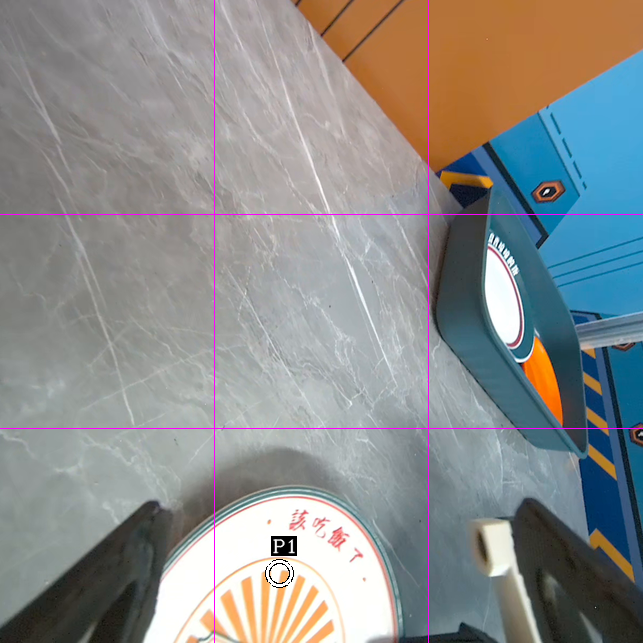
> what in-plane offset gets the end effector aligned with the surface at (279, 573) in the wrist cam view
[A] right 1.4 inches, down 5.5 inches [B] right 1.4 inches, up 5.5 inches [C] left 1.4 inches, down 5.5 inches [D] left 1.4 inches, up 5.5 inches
C
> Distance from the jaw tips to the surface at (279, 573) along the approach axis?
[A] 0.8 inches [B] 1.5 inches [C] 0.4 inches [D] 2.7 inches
D
